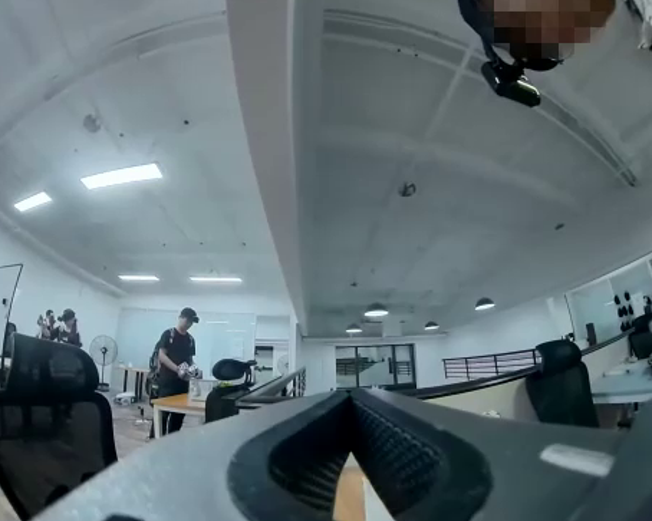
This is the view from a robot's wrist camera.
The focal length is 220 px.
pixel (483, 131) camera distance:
2.10 m
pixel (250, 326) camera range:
5.14 m
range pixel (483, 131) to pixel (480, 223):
1.95 m
